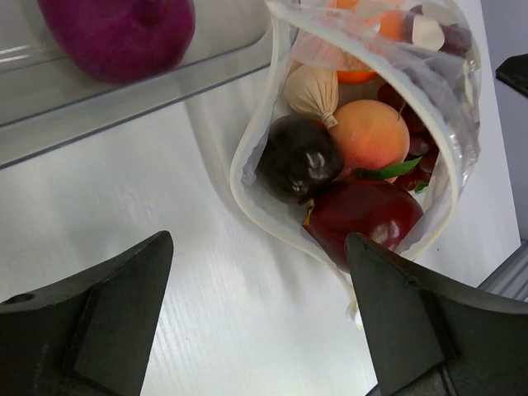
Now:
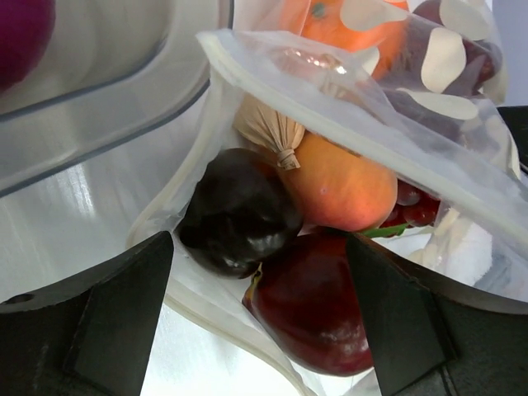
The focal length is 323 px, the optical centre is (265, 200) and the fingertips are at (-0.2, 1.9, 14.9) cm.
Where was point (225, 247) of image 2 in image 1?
[291, 176]
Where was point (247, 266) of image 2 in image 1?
[307, 189]
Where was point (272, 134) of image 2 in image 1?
[316, 102]
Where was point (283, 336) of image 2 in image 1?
[333, 243]
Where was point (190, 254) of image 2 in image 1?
[265, 184]
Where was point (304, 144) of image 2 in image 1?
[338, 109]
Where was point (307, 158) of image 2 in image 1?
[341, 117]
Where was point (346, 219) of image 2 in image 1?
[372, 158]
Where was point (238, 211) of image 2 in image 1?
[300, 150]
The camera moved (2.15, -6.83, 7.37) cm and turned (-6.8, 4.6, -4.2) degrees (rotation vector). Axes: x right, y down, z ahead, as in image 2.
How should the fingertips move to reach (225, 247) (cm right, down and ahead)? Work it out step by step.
Match in image 1: (291, 176)
Lens distortion: small
With the camera's turn undone = (291, 176) rotated by (6.8, -4.6, 4.2) degrees = (268, 138)
Shift in y = 138 − 247 = -109 px
Pixels from centre = 138 − 200 = -62 px
Depth = (focal length × move down − pixels from centre × move ahead) / shift = (323 × (-6.83) − (-62) × 7.37) / (-109) = (-2206.09 − (-456.94)) / (-109) = -1749.15 / (-109) = 16.0 cm
Right of the camera = (x − centre x) × depth / focal length = (225 − 265) × 16.0 / 323 = -2.0 cm
Down from the camera = (y − centre y) × depth / focal length = (247 − 200) × 16.0 / 323 = 2.3 cm
From the fingertips = (right, down, depth) − fingertips = (-2.0, 2.3, 16.0) − (-0.2, 1.9, 14.9) = (-1.8, 0.4, 1.1) cm
Would the fingertips close on that exact spot? maybe
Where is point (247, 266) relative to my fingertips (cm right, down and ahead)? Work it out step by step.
Match in image 1: (307, 189)
Lens distortion: small
With the camera's turn undone = (307, 189) rotated by (6.8, -4.6, 4.2) degrees = (283, 153)
Shift in y = 153 − 266 = -113 px
Pixels from centre = 153 − 200 = -47 px
Depth = (focal length × move down − pixels from centre × move ahead) / shift = (323 × (-6.83) − (-47) × 7.37) / (-113) = (-2206.09 − (-346.39)) / (-113) = -1859.7 / (-113) = 16.5 cm
Right of the camera = (x − centre x) × depth / focal length = (247 − 265) × 16.5 / 323 = -0.9 cm
Down from the camera = (y − centre y) × depth / focal length = (266 − 200) × 16.5 / 323 = 3.4 cm
From the fingertips = (right, down, depth) − fingertips = (-0.9, 3.4, 16.5) − (-0.2, 1.9, 14.9) = (-0.7, 1.5, 1.6) cm
Would the fingertips close on that exact spot? no
